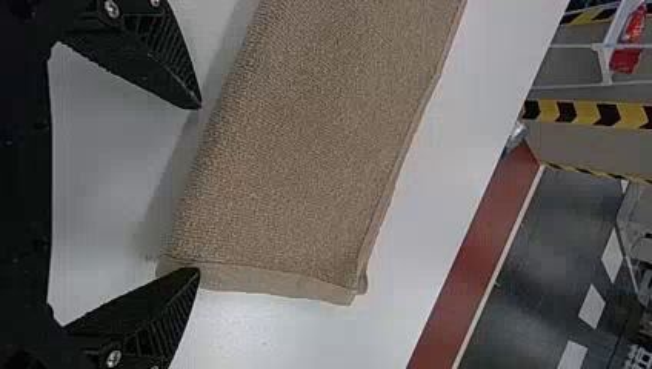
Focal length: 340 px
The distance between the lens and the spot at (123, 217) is 17 centimetres.
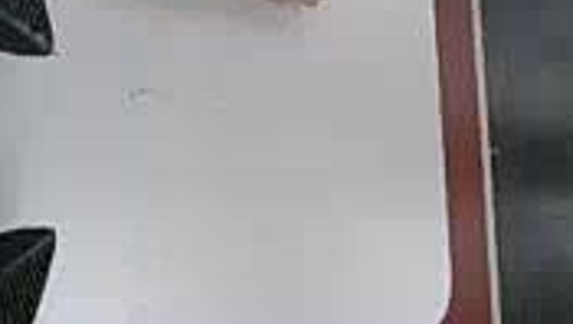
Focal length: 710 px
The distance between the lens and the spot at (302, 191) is 40 centimetres.
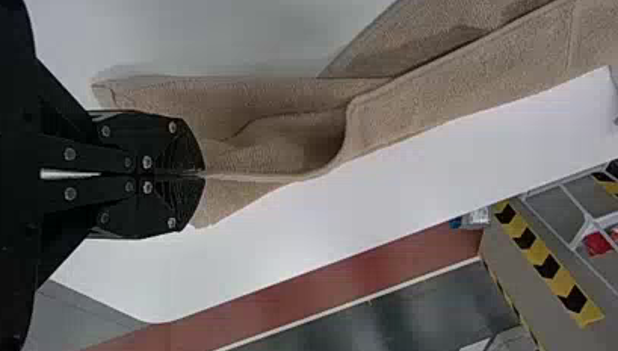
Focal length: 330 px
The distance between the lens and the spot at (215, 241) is 39 centimetres.
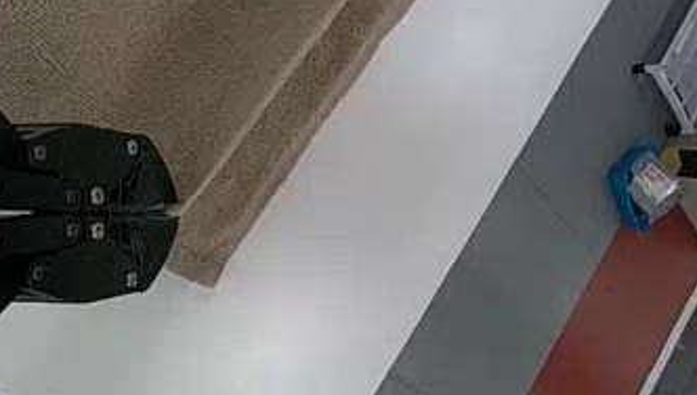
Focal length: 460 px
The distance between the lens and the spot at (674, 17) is 190 centimetres.
